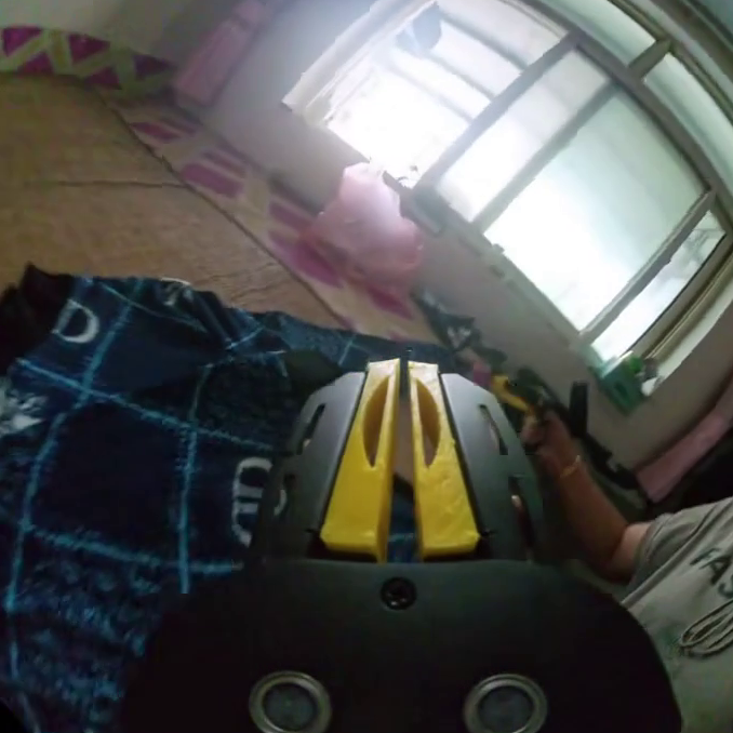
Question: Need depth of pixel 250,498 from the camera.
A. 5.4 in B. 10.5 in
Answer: B. 10.5 in

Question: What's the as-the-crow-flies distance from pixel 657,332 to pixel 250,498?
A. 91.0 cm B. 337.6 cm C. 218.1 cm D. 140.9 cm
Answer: C. 218.1 cm

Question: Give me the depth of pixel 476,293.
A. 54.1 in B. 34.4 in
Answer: A. 54.1 in

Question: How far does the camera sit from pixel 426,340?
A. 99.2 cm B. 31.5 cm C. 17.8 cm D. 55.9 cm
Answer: A. 99.2 cm

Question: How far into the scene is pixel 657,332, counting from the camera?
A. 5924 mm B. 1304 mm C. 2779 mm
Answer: B. 1304 mm

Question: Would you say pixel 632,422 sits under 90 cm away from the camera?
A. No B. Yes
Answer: A. No

